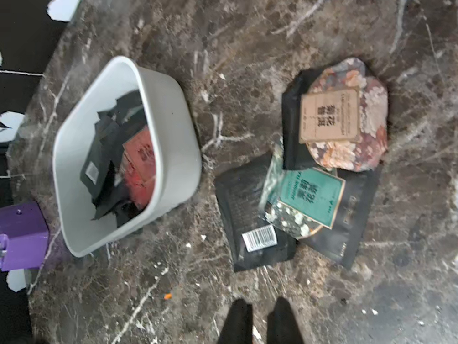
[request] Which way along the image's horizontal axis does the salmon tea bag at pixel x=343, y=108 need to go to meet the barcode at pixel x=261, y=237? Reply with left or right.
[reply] left
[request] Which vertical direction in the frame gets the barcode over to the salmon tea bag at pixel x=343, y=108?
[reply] up
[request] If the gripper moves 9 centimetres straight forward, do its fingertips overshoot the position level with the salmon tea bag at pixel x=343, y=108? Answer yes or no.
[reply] no
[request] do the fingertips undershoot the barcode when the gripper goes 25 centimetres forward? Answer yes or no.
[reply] no
